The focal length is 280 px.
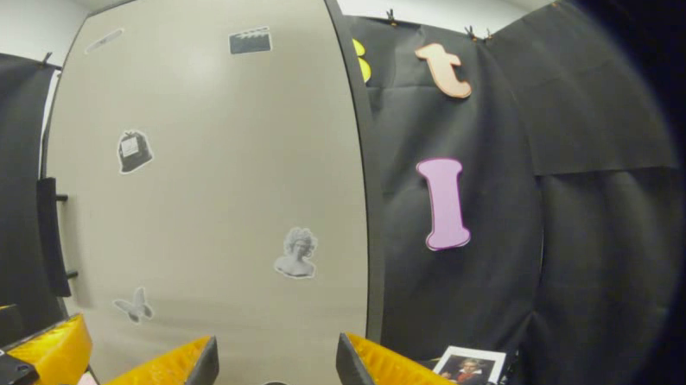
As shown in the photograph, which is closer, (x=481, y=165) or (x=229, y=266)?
(x=229, y=266)

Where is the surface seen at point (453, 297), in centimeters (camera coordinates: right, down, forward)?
(37.4, 35.3, 78.0)

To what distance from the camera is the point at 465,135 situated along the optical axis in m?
0.942

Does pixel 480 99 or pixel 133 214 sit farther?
pixel 480 99

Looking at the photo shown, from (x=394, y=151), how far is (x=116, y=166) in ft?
2.690

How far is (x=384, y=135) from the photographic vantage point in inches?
36.72

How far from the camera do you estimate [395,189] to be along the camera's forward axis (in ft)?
2.846

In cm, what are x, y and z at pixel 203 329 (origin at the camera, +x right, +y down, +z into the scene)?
(-13.0, 15.0, 21.1)

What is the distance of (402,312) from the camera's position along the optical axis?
745mm

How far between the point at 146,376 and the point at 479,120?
45.90 inches

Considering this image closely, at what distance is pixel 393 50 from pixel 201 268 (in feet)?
3.932

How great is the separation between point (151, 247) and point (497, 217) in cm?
97.3

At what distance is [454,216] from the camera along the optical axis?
850mm

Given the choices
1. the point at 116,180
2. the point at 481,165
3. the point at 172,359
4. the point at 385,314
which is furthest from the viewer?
the point at 481,165

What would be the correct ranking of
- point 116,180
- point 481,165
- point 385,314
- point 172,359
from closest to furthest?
point 172,359 < point 116,180 < point 385,314 < point 481,165

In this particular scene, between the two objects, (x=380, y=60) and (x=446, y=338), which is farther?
(x=380, y=60)

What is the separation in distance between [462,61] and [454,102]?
291mm

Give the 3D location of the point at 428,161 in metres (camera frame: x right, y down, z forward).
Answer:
(0.295, -0.122, 0.903)

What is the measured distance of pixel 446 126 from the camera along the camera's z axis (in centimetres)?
95.1

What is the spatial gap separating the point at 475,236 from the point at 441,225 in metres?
0.140

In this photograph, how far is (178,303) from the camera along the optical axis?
0.686 ft

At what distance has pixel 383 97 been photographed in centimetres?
98.3

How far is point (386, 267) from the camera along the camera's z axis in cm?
77.5
